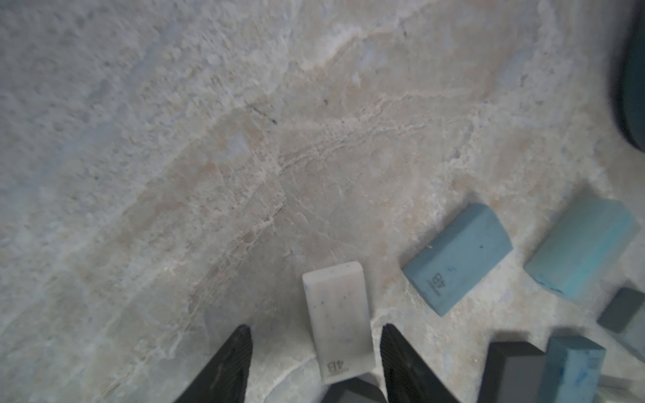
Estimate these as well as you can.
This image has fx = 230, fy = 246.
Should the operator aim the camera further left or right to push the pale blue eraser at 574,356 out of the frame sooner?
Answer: left
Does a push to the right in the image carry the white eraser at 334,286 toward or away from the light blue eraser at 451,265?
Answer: toward
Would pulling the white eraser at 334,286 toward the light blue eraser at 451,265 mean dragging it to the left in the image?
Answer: no
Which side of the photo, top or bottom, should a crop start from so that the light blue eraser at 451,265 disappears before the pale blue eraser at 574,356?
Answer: top
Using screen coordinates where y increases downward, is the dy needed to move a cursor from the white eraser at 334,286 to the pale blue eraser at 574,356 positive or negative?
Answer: positive
